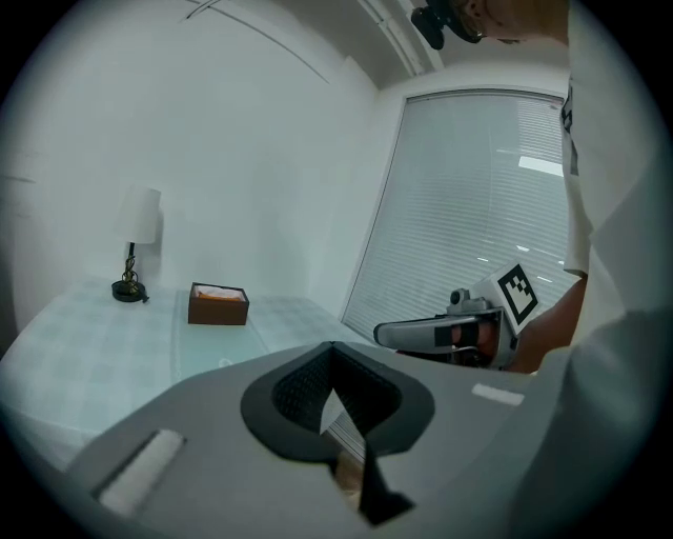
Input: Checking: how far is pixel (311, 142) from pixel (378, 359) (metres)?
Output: 1.041
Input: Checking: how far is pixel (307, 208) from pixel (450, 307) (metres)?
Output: 0.868
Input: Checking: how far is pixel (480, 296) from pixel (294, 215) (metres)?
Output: 0.861
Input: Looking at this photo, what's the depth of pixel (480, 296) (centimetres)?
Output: 15.4
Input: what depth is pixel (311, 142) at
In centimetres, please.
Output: 76.2
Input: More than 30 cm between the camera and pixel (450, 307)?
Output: No.
